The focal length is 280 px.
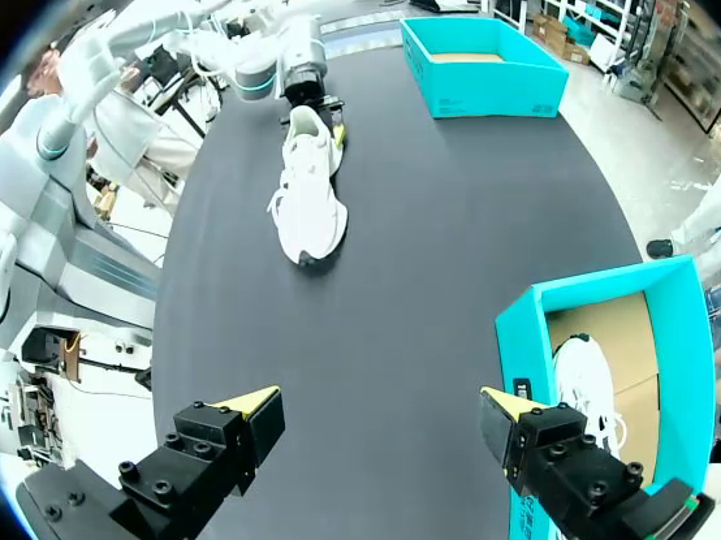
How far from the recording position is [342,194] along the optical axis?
0.46m

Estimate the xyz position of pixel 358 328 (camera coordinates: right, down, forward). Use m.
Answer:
(-0.003, 0.080, 0.369)

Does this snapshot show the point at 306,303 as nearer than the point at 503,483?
No

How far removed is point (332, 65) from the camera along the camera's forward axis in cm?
70.1

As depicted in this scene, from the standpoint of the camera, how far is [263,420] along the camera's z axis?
0.278 feet

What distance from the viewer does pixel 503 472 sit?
0.808ft

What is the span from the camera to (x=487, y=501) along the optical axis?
234 mm

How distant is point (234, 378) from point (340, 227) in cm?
29.4

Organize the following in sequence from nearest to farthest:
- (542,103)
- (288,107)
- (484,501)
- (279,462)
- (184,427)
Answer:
1. (184,427)
2. (484,501)
3. (279,462)
4. (542,103)
5. (288,107)

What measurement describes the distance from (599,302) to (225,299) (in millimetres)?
612

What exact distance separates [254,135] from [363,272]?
50.8 cm

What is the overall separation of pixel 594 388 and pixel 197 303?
0.63 metres

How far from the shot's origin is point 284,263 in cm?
43.8

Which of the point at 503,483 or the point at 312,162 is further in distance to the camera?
the point at 312,162

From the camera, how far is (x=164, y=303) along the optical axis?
1.589ft

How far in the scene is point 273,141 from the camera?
58.2 cm

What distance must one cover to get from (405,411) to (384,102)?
62.0 cm

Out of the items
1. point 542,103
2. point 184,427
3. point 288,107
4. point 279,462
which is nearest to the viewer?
point 184,427

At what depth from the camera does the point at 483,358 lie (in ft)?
1.03

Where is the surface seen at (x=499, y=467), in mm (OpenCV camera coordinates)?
(176, 254, 251)

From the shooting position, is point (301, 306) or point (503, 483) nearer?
point (503, 483)

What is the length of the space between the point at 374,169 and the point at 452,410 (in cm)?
40.6

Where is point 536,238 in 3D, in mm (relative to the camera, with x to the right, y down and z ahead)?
(267, -53, 354)
